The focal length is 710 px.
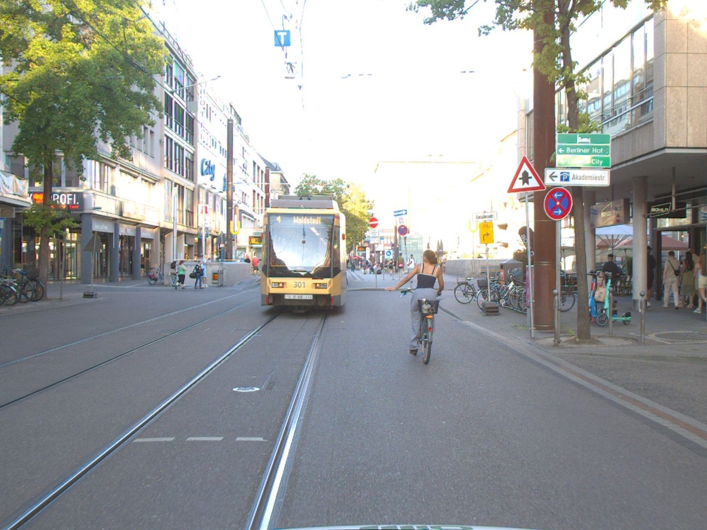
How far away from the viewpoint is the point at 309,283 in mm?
19490

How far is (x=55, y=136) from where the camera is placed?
22852 mm

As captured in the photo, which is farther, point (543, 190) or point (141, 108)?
point (141, 108)

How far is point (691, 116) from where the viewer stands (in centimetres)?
1619

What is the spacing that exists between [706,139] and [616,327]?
462 centimetres

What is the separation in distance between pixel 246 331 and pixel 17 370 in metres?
6.21

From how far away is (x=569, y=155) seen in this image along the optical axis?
15.3 metres

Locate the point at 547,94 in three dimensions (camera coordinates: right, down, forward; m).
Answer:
(4.52, -3.77, 16.42)

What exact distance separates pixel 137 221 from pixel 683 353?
44.5 metres

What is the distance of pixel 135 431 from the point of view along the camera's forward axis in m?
6.65

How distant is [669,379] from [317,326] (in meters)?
9.50

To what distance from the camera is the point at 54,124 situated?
22.4 meters

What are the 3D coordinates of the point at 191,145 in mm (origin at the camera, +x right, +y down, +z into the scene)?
(-15329, -10791, 67959)

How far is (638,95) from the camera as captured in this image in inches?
720

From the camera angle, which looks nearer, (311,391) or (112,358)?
(311,391)

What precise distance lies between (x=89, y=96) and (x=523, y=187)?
554 inches

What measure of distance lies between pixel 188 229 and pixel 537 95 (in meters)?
53.4

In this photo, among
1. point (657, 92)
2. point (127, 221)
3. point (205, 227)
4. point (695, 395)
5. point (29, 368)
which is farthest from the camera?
point (205, 227)

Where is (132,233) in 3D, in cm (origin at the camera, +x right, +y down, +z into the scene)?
(-1559, -209, 5103)

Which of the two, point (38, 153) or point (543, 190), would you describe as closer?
point (543, 190)

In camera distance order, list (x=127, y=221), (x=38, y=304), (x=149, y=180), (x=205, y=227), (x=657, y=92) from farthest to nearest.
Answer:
(x=205, y=227) → (x=149, y=180) → (x=127, y=221) → (x=38, y=304) → (x=657, y=92)

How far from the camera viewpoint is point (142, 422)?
23.1 feet

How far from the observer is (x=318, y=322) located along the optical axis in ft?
61.5
